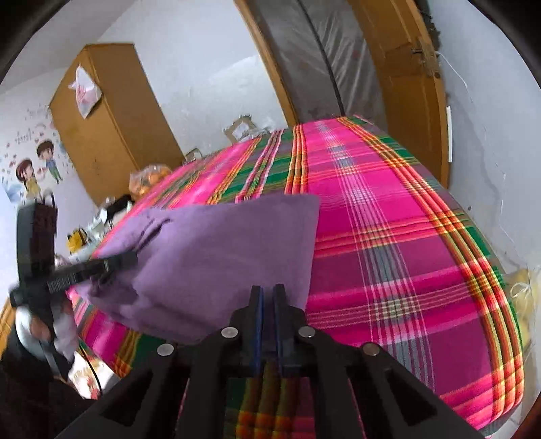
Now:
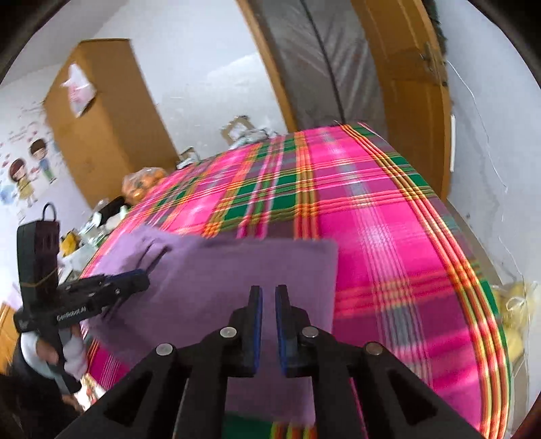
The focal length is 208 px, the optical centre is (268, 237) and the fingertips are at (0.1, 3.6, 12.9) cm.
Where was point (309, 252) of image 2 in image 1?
[294, 204]
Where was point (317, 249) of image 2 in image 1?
[299, 200]
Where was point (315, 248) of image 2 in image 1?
[298, 200]
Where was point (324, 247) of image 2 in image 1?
[306, 199]
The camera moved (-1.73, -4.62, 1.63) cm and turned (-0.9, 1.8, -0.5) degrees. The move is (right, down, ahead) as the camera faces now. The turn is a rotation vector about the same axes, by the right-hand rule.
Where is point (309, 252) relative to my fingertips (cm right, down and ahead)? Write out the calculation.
Match in image 1: (294, 204)
Lens distortion: small
Without the rotation = (294, 204) rotated by (0.9, -1.8, 0.5) degrees = (288, 201)
Parallax in y = 201 - 252 = -51 px
Pixels from centre = 201 - 237 = -36 px
Depth = (focal length * move down - pixels from centre * move ahead) / parallax = (208 * (-4.62) - (-36) * 1.63) / (-51) = (-960.96 - (-58.68)) / (-51) = -902.28 / (-51) = 17.7 cm
Right of the camera = (x - centre x) * depth / focal length = (309 - 268) * 17.7 / 208 = 3.5 cm
Down from the camera = (y - centre y) * depth / focal length = (252 - 237) * 17.7 / 208 = 1.3 cm
From the fingertips = (right, down, depth) - fingertips = (3.5, 1.3, 17.7) - (0.1, 3.6, 12.9) = (3.4, -2.3, 4.8) cm
If I closed now, would that point be between the fingertips? no
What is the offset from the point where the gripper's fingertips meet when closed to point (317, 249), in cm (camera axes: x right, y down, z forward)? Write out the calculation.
Match in image 1: (299, 200)
Lens distortion: small
Without the rotation = (299, 200) rotated by (0.9, -1.8, 0.5) degrees = (293, 197)
Parallax in y = 197 - 249 = -52 px
Pixels from centre = 197 - 237 = -40 px
Depth = (focal length * move down - pixels from centre * move ahead) / parallax = (208 * (-4.62) - (-40) * 1.63) / (-52) = (-960.96 - (-65.2)) / (-52) = -895.76 / (-52) = 17.2 cm
Right of the camera = (x - centre x) * depth / focal length = (317 - 268) * 17.2 / 208 = 4.1 cm
Down from the camera = (y - centre y) * depth / focal length = (249 - 237) * 17.2 / 208 = 1.0 cm
From the fingertips = (right, down, depth) - fingertips = (4.1, 1.0, 17.2) - (0.1, 3.6, 12.9) = (4.0, -2.6, 4.3) cm
If I closed now, would that point be between the fingertips? no
